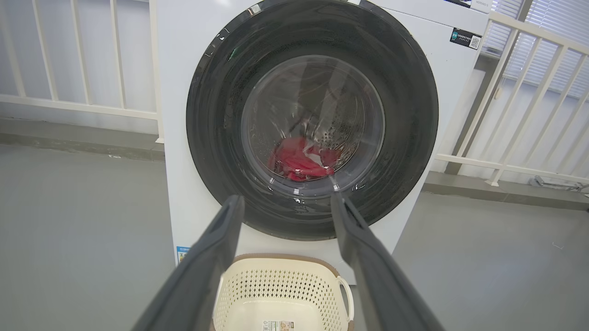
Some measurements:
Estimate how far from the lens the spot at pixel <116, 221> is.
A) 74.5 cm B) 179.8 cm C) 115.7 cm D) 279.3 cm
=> A)
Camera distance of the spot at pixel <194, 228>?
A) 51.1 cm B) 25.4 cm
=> A)
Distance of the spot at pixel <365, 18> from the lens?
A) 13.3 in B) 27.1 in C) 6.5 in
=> A)
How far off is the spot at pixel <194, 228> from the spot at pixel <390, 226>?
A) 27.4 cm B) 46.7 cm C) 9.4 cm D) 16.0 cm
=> B)
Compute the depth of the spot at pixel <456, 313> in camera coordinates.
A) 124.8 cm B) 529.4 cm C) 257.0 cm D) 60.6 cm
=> D)
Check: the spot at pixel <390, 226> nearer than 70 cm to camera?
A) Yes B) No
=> A)
